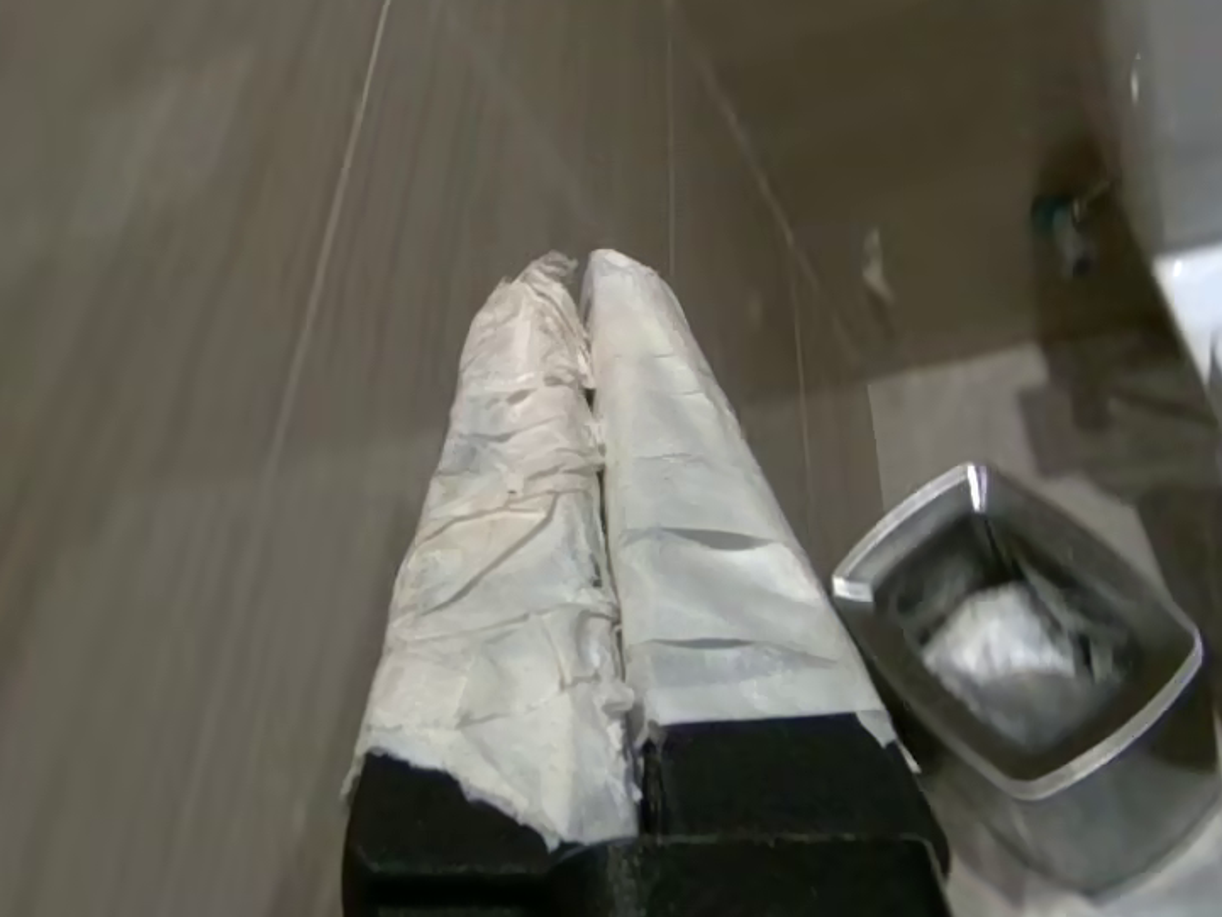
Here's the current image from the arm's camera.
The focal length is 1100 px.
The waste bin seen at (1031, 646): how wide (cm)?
18.6 cm.
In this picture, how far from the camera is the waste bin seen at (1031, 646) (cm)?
87.1 cm.
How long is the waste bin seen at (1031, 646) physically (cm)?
32.9 cm.
